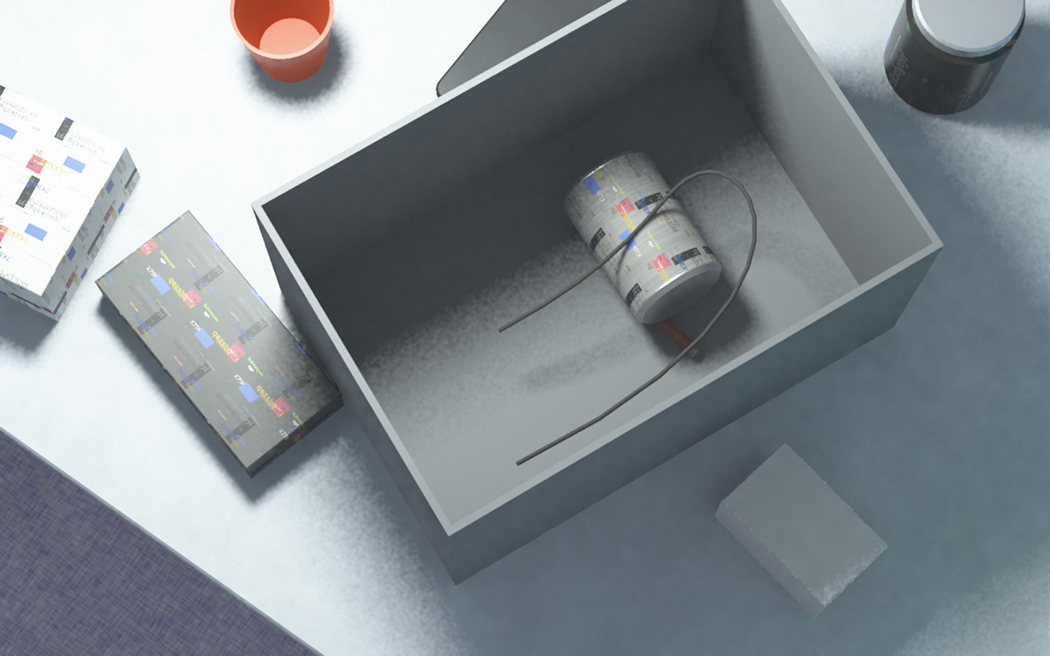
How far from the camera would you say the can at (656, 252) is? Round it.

1.8 m

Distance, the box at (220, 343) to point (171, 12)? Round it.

0.3 m

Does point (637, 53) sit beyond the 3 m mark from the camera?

nope

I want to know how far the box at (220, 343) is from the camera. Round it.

1.8 m

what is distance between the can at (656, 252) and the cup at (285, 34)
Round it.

0.3 m

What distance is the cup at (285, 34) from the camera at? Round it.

1.9 m

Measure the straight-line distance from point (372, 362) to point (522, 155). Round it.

0.2 m

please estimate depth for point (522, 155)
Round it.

1.9 m

